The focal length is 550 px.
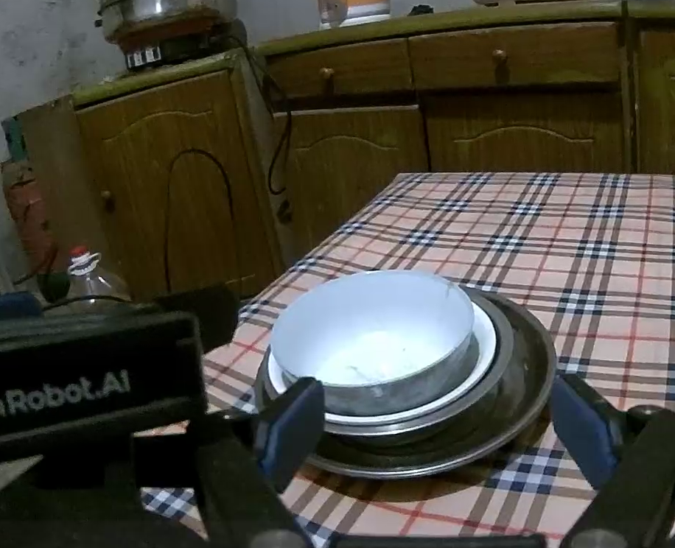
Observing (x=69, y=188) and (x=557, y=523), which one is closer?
(x=557, y=523)

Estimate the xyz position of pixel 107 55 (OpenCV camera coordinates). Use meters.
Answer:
(-1.008, -0.895, 2.058)

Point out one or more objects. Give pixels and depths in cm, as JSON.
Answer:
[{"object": "bowl", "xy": [372, 330], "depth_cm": 40.1}, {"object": "white plate", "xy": [485, 352], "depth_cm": 33.5}, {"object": "metal plates", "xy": [527, 386], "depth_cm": 35.0}]

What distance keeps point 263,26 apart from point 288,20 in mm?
110

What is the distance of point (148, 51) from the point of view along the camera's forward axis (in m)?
1.15

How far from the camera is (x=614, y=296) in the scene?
1.463ft

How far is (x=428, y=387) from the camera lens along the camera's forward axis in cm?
31.0

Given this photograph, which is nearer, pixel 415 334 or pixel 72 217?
pixel 415 334

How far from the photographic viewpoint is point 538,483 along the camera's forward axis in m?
0.29

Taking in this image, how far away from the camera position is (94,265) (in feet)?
4.01

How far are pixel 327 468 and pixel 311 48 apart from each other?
950mm

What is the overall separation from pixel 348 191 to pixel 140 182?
48.8 cm

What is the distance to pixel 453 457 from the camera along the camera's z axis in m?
0.30

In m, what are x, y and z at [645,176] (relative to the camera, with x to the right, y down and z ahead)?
(0.426, -0.137, 0.670)

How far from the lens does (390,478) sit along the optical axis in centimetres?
30.3

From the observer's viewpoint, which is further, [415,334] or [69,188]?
[69,188]

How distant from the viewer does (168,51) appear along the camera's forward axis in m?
1.16

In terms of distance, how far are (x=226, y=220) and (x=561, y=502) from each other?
111.4cm
